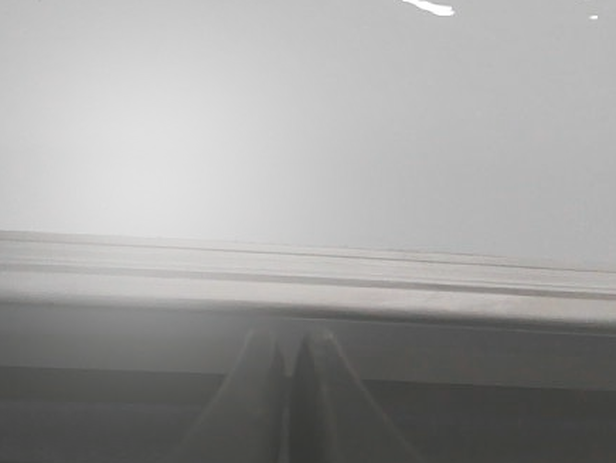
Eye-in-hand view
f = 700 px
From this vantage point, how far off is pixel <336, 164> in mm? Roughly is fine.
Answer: roughly 206 mm
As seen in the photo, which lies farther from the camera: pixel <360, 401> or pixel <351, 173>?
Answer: pixel <351, 173>
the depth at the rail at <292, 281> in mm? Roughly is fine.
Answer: roughly 204 mm
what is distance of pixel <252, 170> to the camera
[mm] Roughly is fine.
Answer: roughly 204 mm
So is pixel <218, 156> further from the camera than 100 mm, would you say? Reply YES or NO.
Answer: YES
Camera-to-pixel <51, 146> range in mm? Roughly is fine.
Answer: roughly 198 mm
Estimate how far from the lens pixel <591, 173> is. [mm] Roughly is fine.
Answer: roughly 214 mm
